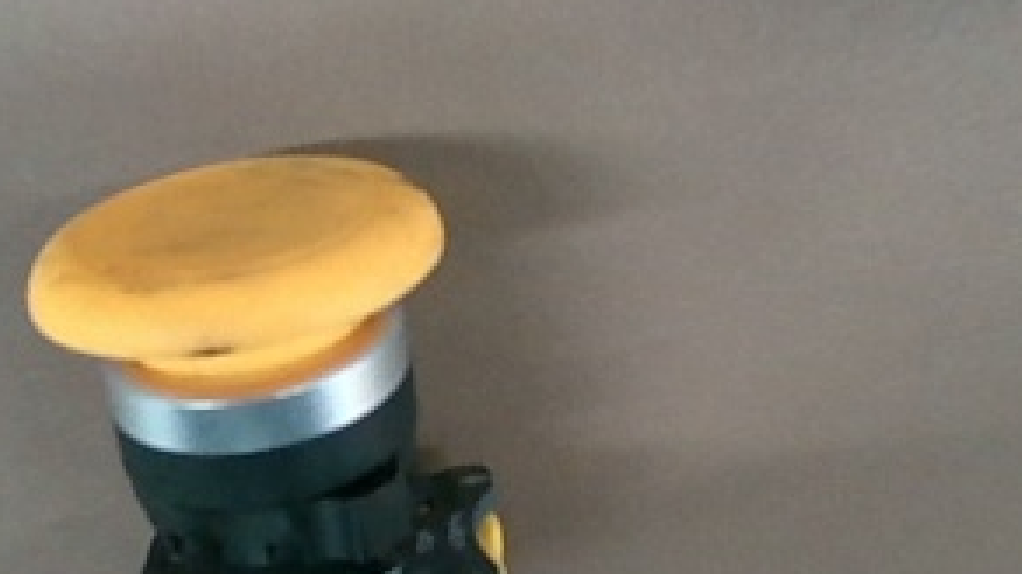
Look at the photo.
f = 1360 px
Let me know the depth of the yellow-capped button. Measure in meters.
0.117
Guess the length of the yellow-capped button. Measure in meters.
0.037
